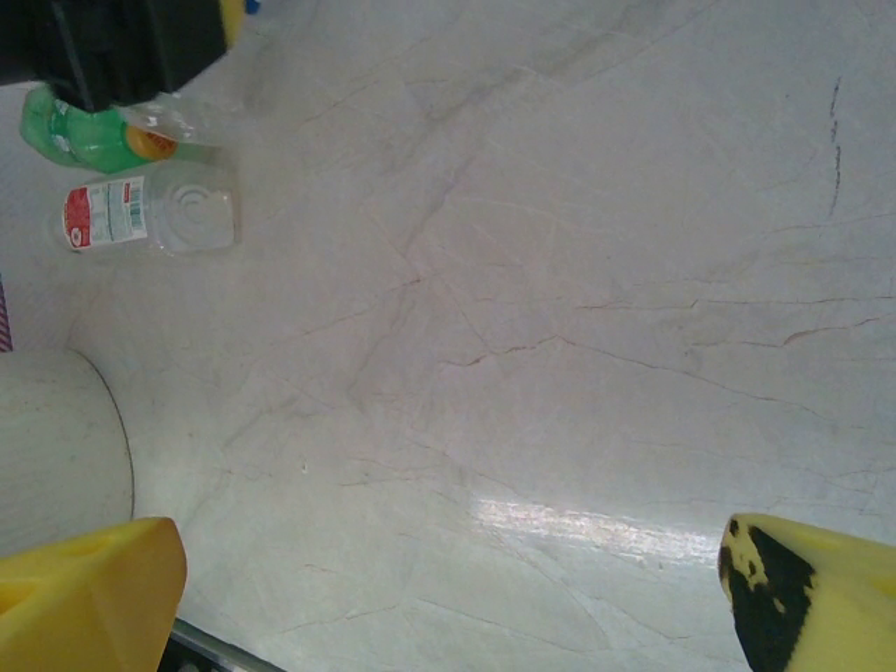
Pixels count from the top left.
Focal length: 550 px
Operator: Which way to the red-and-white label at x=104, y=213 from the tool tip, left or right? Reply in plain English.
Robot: Left, judging by the image.
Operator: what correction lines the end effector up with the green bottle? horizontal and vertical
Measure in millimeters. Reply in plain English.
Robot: Move the gripper 260 mm to the left and 31 mm up.
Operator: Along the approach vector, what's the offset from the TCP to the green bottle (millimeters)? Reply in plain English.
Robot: Roughly 332 mm ahead of the tips.
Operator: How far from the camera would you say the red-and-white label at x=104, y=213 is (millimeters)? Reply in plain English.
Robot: I'd say 361 mm.
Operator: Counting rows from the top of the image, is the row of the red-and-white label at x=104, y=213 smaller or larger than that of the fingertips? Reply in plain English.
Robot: The row number is smaller for the red-and-white label at x=104, y=213.
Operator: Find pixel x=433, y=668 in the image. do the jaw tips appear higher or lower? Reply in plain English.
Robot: The jaw tips are higher in the image.
